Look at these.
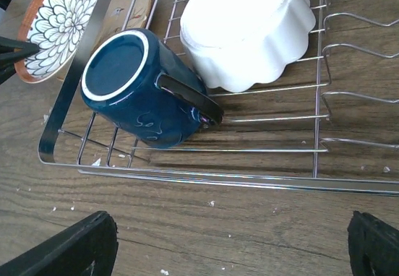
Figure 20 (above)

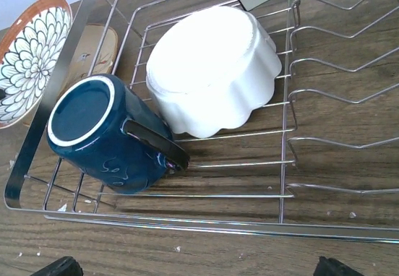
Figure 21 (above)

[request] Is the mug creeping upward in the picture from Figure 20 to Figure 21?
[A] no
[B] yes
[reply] A
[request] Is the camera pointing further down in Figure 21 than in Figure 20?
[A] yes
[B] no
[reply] B
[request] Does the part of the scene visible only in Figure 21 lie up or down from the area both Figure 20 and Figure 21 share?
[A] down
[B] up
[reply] B
